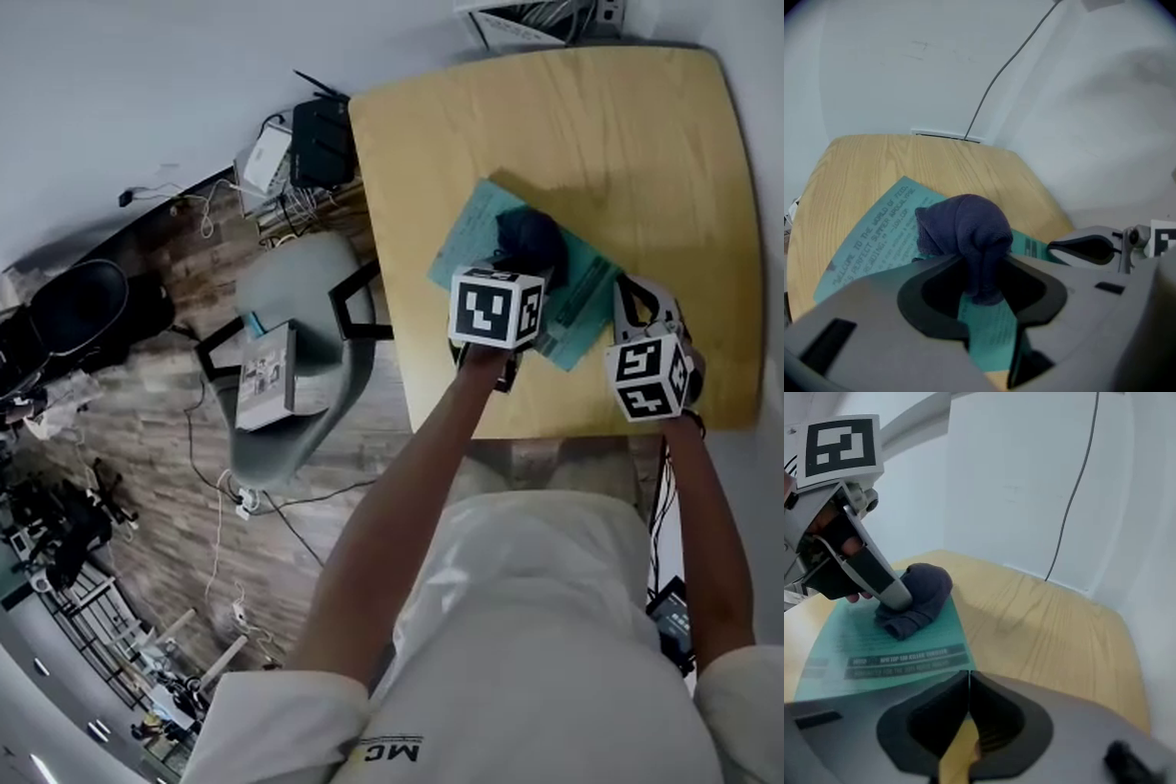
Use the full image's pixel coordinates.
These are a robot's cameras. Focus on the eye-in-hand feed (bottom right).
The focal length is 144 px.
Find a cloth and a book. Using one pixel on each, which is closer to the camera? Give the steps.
Cloth: pixel (917, 596), depth ≈ 15.1 cm
Book: pixel (886, 643), depth ≈ 12.9 cm
Depths: 12.9 < 15.1
Closer to the camera: book
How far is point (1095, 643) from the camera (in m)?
0.20
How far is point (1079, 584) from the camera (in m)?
0.43
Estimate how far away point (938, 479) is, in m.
0.65
